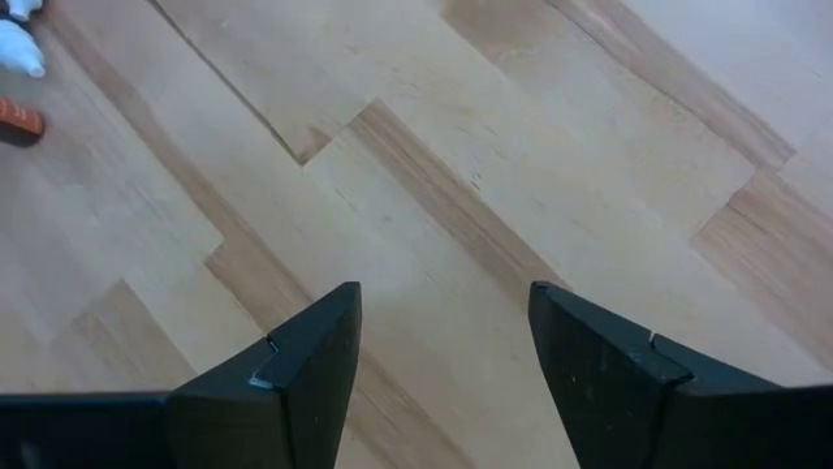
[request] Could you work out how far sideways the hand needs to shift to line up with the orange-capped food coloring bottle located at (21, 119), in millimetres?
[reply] Left: 180 millimetres.
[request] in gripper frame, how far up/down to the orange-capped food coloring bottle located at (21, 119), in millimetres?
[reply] Up: 38 millimetres.
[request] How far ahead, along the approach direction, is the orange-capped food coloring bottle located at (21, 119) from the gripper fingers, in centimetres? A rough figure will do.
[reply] ~9 centimetres.
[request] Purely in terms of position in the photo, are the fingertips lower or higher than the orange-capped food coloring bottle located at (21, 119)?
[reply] Lower.
